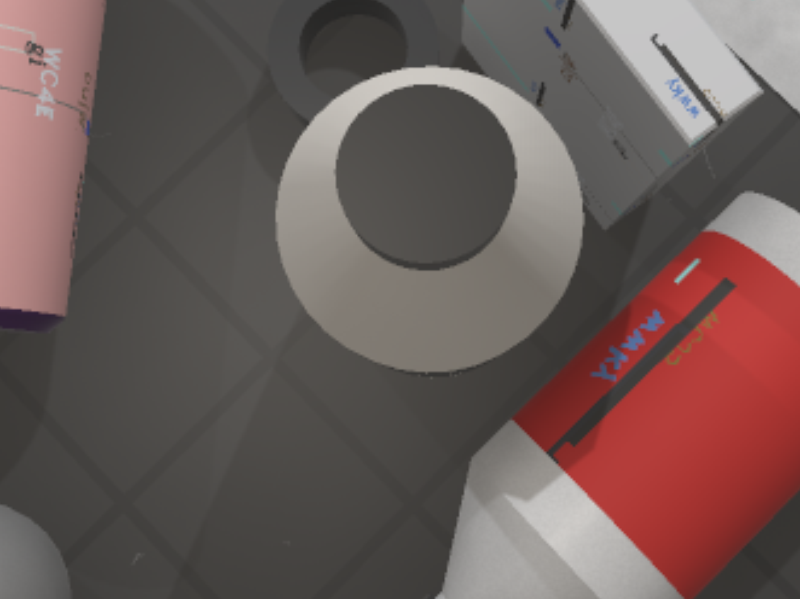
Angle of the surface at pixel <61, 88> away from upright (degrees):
24
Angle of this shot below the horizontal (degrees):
85
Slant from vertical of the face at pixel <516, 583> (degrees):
55
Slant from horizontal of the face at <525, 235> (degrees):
61
